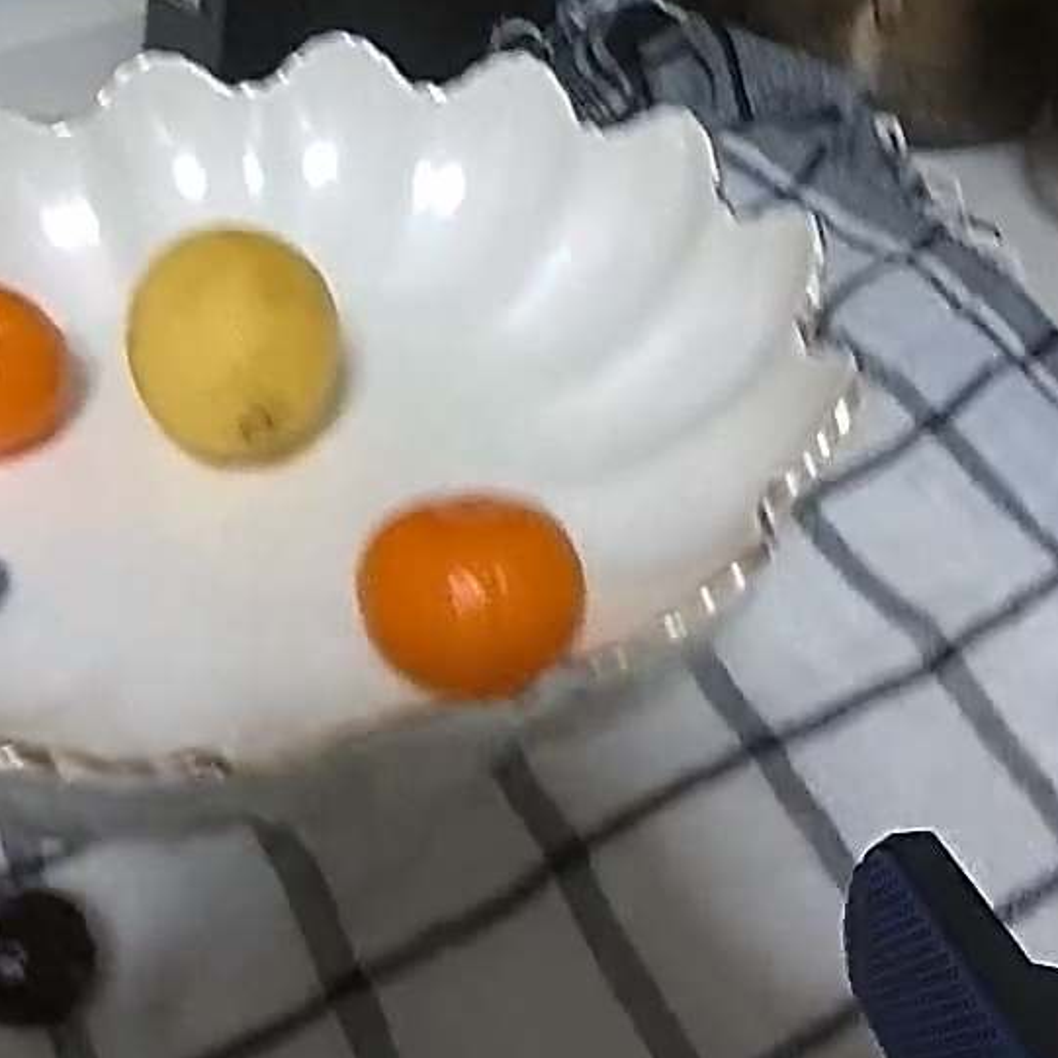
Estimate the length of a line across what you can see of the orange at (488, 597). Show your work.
Real size ≈ 4.5 cm
Opposite edges: (358, 597), (583, 597)
Apparent size = 583 - 358 = 225 px
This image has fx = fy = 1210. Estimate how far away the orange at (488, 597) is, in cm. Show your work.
Distance = focal length * real size / apparent size = 1210 * 4.5 / 225 = 24.2 cm
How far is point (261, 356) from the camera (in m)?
0.289
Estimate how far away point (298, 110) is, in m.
0.376
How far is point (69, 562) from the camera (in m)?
0.293
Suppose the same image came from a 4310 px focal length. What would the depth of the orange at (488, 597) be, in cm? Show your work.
Distance = focal length * real size / apparent size = 4310 * 4.5 / 225 = 86.2 cm
